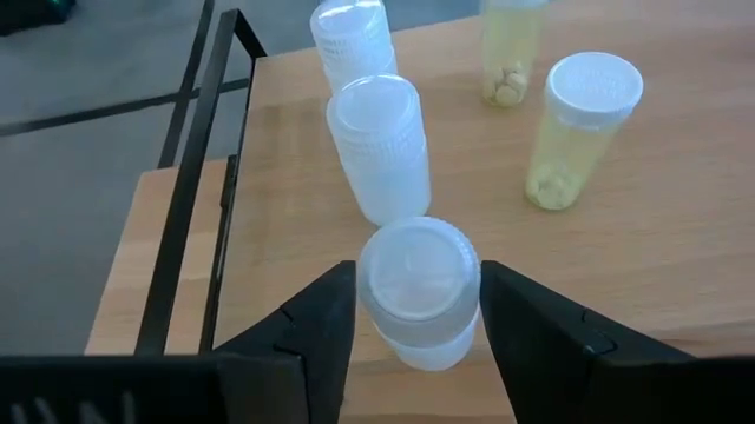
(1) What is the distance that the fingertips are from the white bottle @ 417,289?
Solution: Around 0.7 in
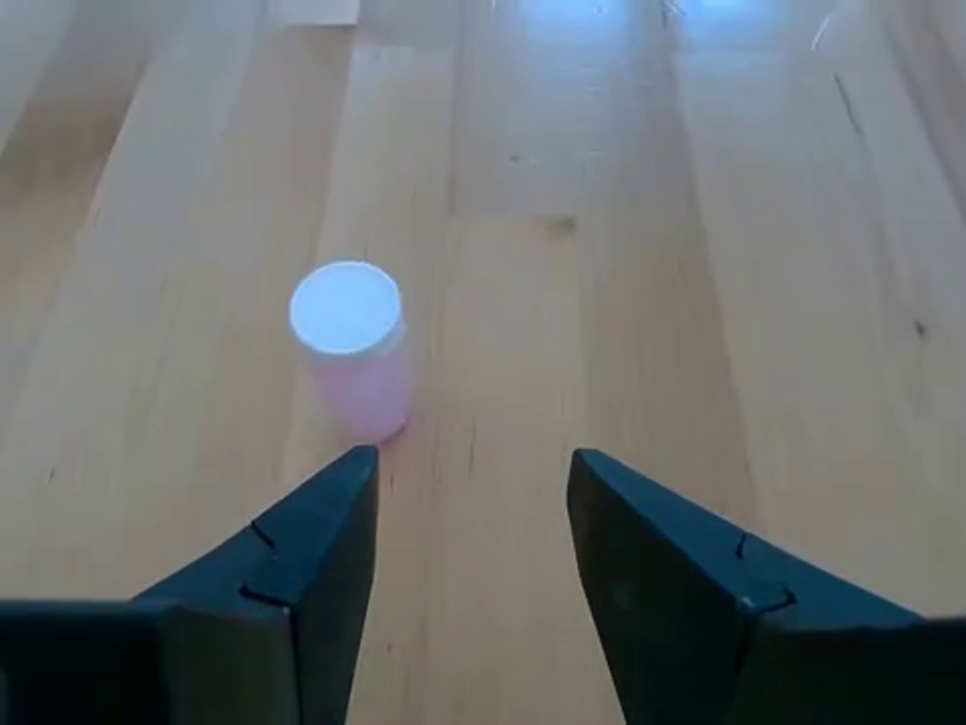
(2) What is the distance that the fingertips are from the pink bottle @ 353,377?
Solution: Around 2.4 in
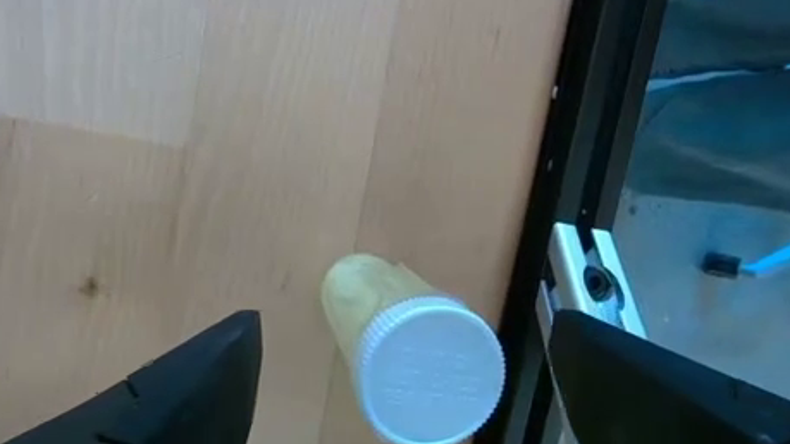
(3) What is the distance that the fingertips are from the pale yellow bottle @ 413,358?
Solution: Around 0.6 in
